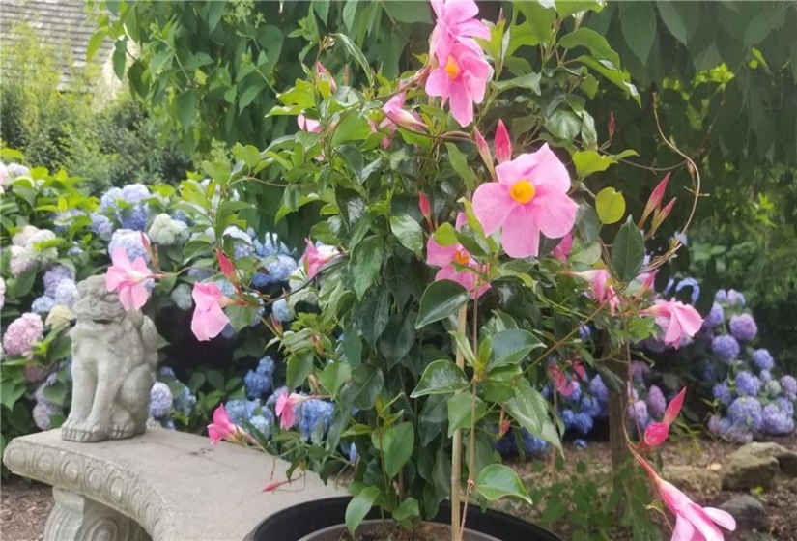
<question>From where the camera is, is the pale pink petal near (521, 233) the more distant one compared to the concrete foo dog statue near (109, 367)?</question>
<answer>No</answer>
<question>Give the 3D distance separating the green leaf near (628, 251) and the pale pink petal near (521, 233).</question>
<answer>134 mm</answer>
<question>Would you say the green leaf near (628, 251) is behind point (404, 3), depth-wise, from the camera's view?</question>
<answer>No</answer>
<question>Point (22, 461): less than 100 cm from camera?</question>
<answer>No</answer>
